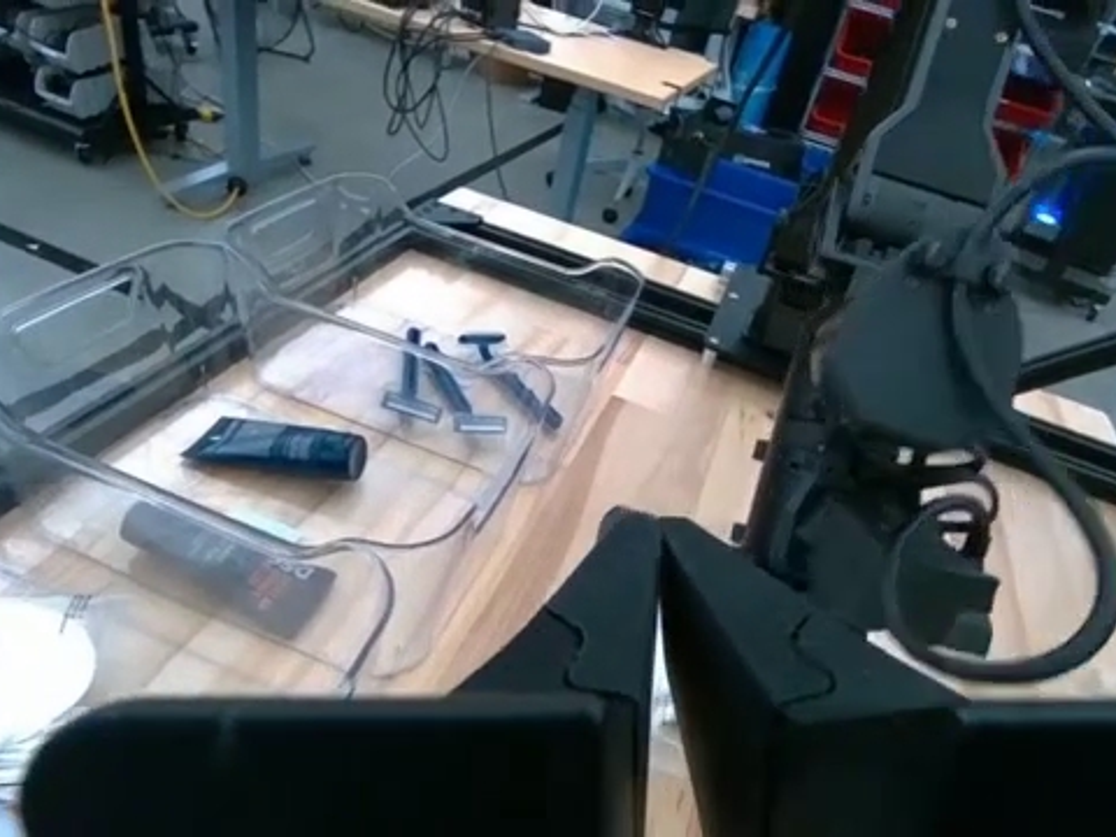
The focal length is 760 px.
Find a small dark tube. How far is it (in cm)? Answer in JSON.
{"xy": [308, 452], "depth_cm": 44.3}
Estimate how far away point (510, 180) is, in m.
3.182
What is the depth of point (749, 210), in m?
2.453
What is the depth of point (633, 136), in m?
3.556
